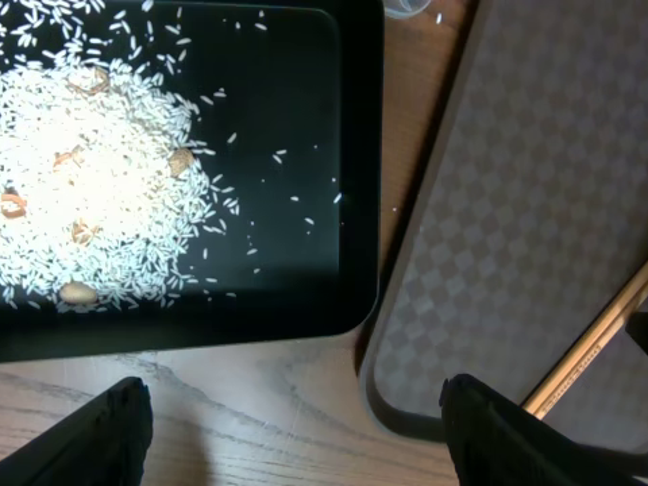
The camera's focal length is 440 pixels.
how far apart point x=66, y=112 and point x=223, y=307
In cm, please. 13.5
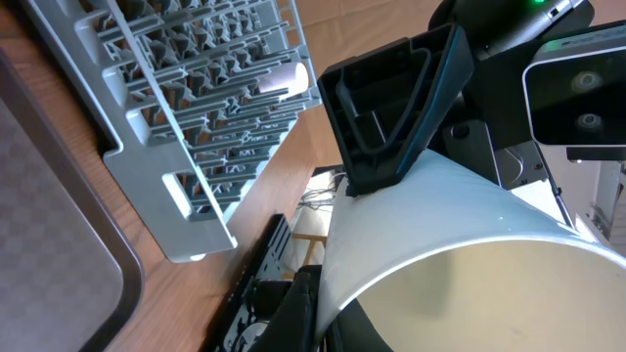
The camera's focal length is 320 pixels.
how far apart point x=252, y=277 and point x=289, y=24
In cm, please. 52.4
